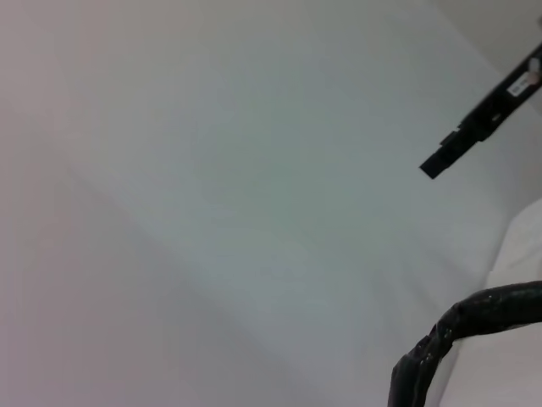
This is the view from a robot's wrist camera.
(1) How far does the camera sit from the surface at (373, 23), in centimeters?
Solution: 61.2 cm
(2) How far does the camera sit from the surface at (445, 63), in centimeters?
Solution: 64.6 cm
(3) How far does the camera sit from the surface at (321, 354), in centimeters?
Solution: 42.7 cm
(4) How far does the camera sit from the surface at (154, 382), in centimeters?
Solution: 36.3 cm
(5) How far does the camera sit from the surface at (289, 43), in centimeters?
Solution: 54.0 cm
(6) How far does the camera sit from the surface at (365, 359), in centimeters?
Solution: 44.3 cm
